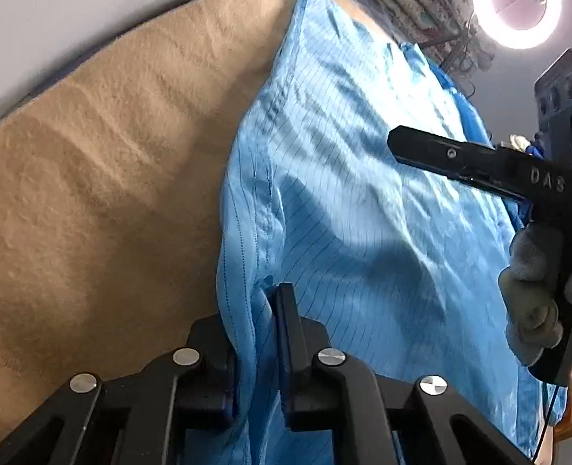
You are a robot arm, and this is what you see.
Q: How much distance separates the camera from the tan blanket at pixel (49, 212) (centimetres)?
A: 8.6 centimetres
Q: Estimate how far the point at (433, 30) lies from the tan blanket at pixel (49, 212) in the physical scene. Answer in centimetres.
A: 135.3 centimetres
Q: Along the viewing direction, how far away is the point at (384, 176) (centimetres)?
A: 23.1 centimetres
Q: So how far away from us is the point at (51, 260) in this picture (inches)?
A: 3.2 inches
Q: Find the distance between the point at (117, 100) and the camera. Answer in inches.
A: 4.6 inches
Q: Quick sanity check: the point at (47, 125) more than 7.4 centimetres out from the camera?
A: yes
